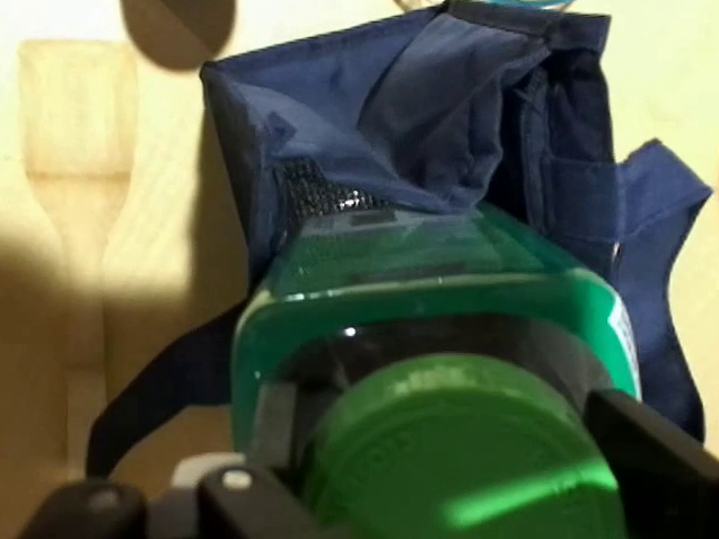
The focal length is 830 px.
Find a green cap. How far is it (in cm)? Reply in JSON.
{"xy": [459, 471], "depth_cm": 13.5}
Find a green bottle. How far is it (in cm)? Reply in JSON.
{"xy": [440, 325], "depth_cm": 16.6}
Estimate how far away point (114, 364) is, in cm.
51.6
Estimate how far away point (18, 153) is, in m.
0.460
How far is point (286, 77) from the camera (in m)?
0.452
